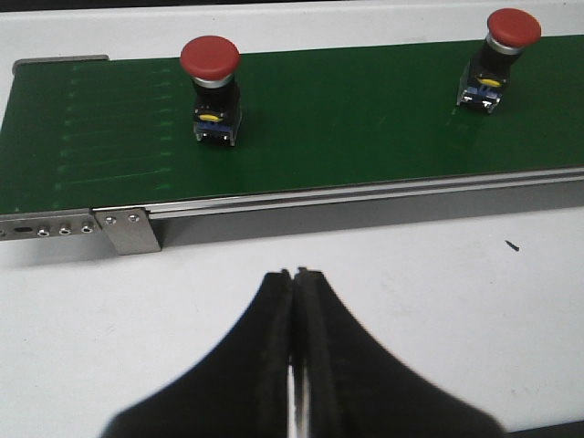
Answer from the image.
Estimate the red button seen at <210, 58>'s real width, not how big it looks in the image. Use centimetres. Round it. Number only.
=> 4
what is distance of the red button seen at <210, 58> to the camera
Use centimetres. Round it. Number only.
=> 28
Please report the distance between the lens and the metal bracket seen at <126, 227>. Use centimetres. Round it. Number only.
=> 33
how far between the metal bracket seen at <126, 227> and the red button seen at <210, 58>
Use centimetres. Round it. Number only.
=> 14
